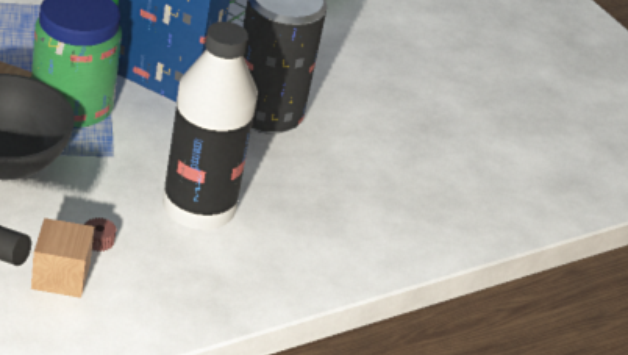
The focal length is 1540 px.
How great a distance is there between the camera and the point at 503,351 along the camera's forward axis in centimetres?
226.3

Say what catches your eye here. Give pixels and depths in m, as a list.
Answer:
- bottle [211, 132]: 1.156 m
- can [281, 49]: 1.266 m
- jar [78, 50]: 1.232 m

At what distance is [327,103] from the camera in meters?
1.375

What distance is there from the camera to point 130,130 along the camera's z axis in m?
1.298

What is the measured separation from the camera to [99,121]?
1288mm

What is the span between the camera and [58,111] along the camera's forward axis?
1.248 m

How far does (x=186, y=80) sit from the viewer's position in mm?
1154

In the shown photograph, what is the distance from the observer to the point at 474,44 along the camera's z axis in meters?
1.488

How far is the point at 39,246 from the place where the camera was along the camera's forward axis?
1.116 m

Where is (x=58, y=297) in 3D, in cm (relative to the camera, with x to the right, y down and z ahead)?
(-18.9, 8.9, 113.2)
